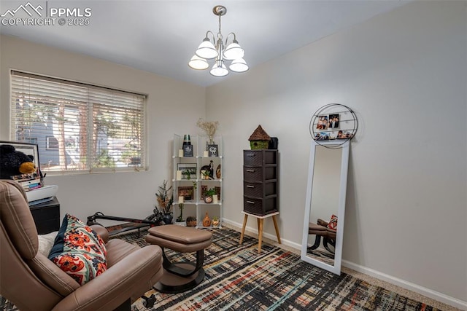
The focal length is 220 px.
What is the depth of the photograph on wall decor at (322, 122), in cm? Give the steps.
Edge pixels: (322, 115), (322, 129)
Physical span ≈ 16.8 cm
Apparent span = 129 − 115 = 14 px
Distance from the camera = focal length × physical span / apparent span = 220 × 16.8 / 14 = 264.0 cm
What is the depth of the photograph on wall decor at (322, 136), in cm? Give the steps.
Edge pixels: (314, 136), (329, 135)
Physical span ≈ 17.2 cm
Apparent span = √((329 − 314)² + (136 − 135)²) = 15 px
Distance from the camera = focal length × physical span / apparent span = 220 × 17.2 / 15 = 252.3 cm
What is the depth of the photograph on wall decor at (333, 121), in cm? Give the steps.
Edge pixels: (333, 113), (333, 128)
Physical span ≈ 16.5 cm
Apparent span = 128 − 113 = 15 px
Distance from the camera = focal length × physical span / apparent span = 220 × 16.5 / 15 = 242.0 cm
